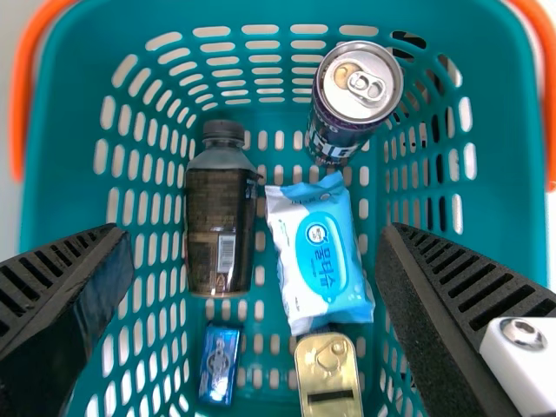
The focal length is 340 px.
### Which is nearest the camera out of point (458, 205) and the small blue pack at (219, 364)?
Point (458, 205)

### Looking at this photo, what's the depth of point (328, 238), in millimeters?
310 millimeters

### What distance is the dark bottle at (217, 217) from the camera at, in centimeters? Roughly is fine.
30 centimeters

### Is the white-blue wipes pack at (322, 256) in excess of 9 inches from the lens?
Yep

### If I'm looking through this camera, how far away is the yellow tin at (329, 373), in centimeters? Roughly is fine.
31 centimeters

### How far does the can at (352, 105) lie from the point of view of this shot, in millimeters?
216 millimeters

